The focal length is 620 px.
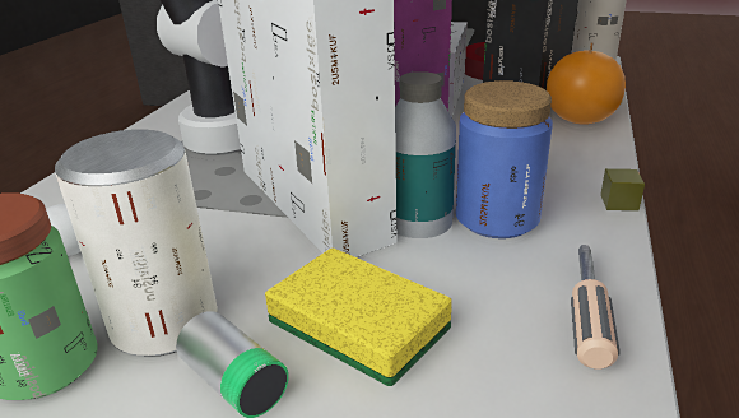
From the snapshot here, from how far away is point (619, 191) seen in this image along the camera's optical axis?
0.497 m

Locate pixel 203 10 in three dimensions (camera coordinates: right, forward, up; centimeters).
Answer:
(-14.6, 55.9, 17.5)

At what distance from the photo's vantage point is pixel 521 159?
17.17 inches

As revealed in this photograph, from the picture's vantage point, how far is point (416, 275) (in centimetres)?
43.7

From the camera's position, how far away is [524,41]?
0.666m

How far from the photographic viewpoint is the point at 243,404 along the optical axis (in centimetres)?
31.8

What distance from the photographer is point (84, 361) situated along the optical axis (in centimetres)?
35.7

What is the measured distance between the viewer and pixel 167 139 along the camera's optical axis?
351 millimetres

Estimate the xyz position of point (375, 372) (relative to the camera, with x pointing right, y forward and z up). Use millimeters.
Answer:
(3, 348, -92)

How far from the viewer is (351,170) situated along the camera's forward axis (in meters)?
0.421

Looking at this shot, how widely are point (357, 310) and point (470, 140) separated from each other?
0.511 ft

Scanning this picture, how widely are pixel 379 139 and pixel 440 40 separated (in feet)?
0.519

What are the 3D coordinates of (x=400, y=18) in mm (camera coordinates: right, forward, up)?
(26, 507, 154)

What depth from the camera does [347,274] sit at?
1.310ft

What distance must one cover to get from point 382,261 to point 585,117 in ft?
1.038
